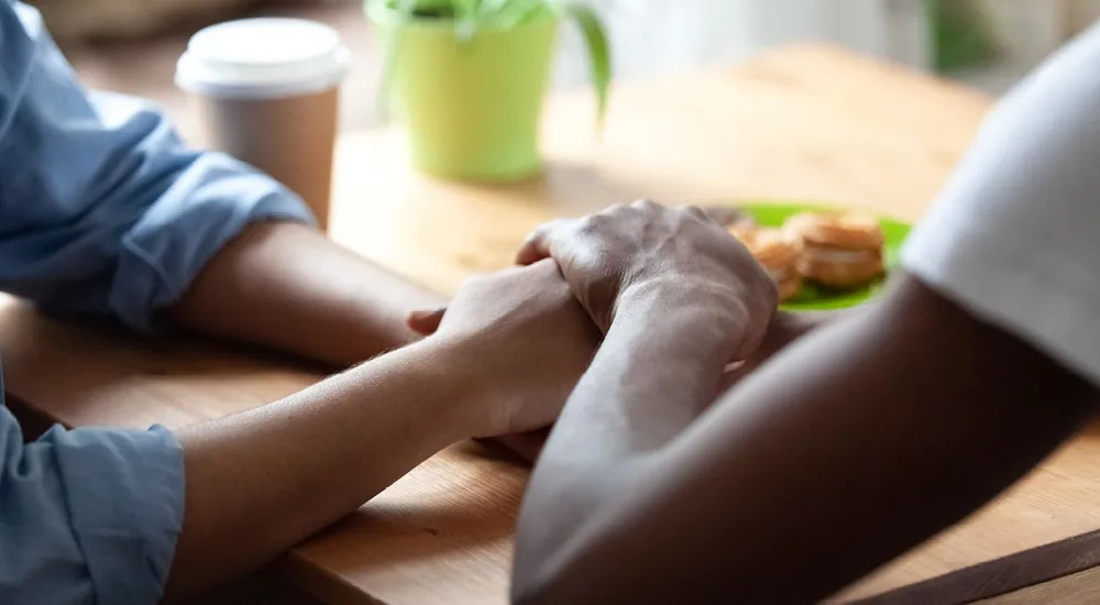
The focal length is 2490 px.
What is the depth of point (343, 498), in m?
1.038
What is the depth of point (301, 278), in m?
1.219
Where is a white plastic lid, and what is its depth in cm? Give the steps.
Location: (262, 59)
Endpoints: (176, 64), (348, 53)
Size in the image = √((348 - 176)² + (64 - 53)²) = 172 px
True size ≈ 9.1 cm
Distance = focal length × true size / size in the image = 2490 × 9.1 / 172 = 131.7 cm
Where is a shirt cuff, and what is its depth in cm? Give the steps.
Location: (193, 233)
Endpoints: (111, 304), (261, 174)
Size in the image = √((261 - 111)² + (304 - 174)²) = 198 px
True size ≈ 9.8 cm
Distance = focal length × true size / size in the image = 2490 × 9.8 / 198 = 123.2 cm
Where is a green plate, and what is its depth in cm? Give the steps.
Location: (817, 292)
Endpoints: (734, 204), (883, 283)
Size in the image = √((883 - 734)² + (283 - 204)²) = 169 px
True size ≈ 8.7 cm
Distance = focal length × true size / size in the image = 2490 × 8.7 / 169 = 128.2 cm
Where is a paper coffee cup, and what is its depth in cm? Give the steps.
Location: (271, 97)
Endpoints: (222, 24), (326, 227)
Size in the image = √((326 - 222)² + (227 - 24)²) = 228 px
True size ≈ 12.0 cm
Distance = focal length × true size / size in the image = 2490 × 12.0 / 228 = 131.1 cm
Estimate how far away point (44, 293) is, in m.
1.235
